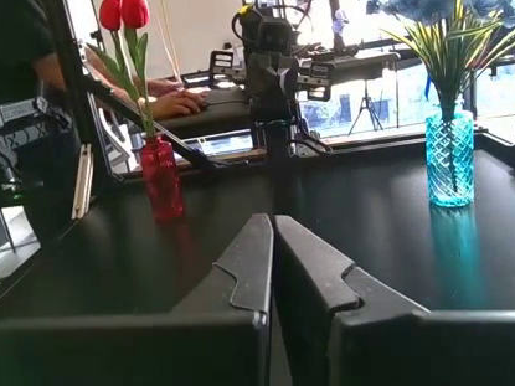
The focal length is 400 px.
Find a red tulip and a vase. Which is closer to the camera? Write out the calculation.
Red tulip: at (134, 1), depth ≈ 50.2 cm
Vase: at (159, 164), depth ≈ 61.7 cm
Comparison: 50.2 < 61.7
Closer: red tulip
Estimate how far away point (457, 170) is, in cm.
50.4
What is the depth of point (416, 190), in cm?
58.4
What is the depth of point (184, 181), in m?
0.792
